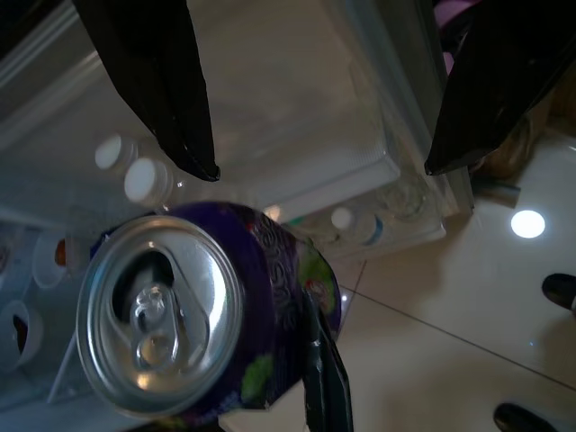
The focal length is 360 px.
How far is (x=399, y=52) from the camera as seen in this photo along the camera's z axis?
0.816 ft

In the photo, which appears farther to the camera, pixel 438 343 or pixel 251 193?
pixel 438 343

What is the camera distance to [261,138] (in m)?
0.36

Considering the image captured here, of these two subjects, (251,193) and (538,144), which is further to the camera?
(538,144)

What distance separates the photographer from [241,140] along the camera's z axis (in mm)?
365

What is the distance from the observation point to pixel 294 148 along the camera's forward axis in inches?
13.41

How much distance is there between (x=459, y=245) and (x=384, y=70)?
62.6 cm

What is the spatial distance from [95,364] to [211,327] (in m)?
0.03

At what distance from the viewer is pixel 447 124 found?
3.80 inches

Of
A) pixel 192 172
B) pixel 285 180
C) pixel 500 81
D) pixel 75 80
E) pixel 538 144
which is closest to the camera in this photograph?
pixel 500 81

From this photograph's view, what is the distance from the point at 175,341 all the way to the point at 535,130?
2.226 ft

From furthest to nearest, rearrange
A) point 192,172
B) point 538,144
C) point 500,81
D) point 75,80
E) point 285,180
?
point 538,144
point 285,180
point 75,80
point 192,172
point 500,81

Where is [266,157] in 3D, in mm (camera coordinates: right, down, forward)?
(-21, -64, 355)

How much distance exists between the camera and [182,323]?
88 millimetres

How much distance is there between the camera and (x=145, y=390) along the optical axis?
3.39 inches

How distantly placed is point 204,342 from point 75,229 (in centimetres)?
41.0

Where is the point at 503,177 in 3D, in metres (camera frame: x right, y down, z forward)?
(0.445, -0.092, 0.721)

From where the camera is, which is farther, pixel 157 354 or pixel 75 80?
pixel 75 80

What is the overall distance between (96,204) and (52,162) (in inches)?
3.63

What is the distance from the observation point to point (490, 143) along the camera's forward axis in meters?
0.08

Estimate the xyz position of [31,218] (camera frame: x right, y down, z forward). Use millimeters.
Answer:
(-286, -4, 390)

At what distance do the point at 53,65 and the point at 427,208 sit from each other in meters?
0.46

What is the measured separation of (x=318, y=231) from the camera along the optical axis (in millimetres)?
521
